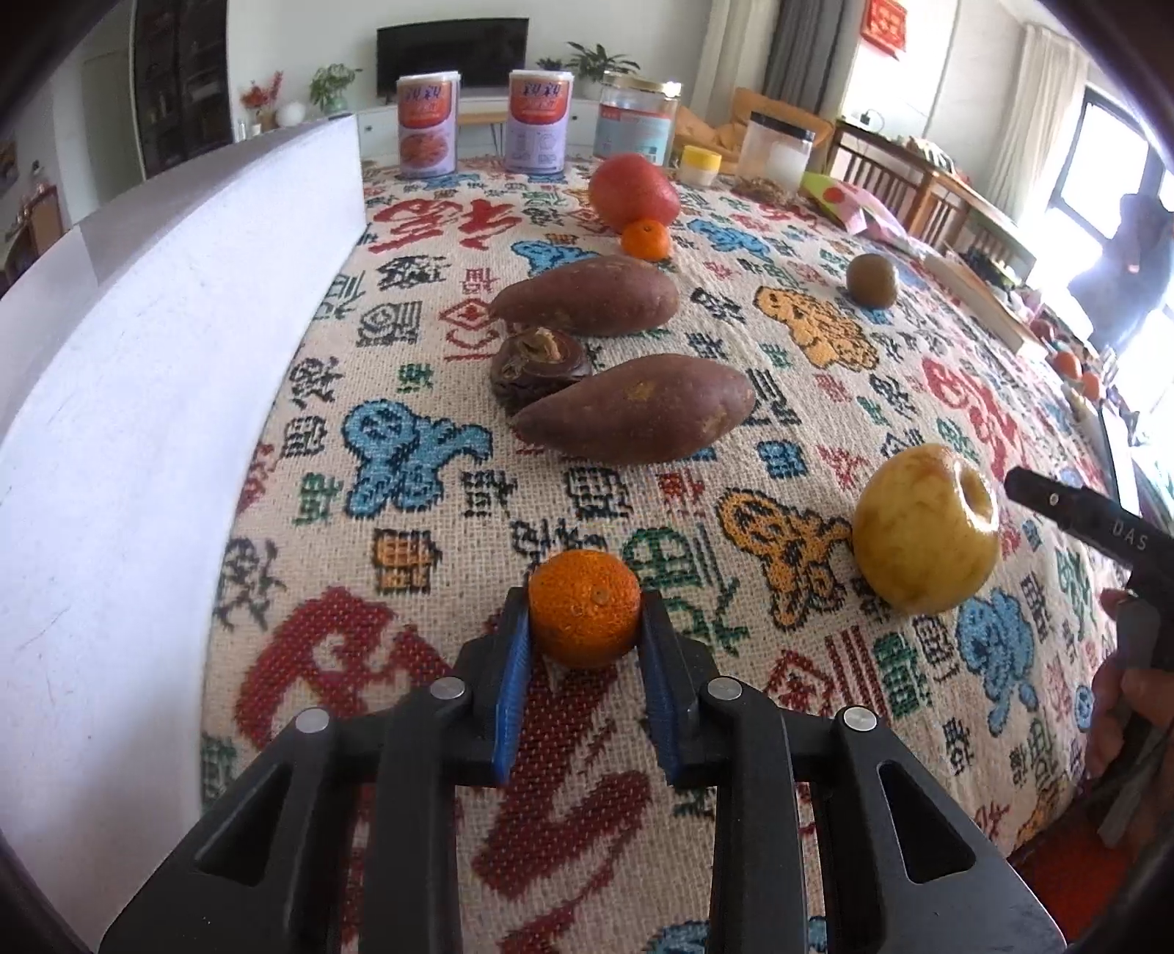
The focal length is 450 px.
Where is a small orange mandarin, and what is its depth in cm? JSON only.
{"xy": [584, 615], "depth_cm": 10.4}
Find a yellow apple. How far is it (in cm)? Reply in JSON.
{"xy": [925, 530], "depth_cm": 11.5}
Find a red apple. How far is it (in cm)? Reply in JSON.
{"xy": [632, 191], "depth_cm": 26.0}
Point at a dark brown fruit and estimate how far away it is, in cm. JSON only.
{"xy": [538, 362], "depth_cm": 16.8}
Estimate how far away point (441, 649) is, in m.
0.12
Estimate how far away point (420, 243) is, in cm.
27.0
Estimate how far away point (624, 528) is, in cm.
15.4
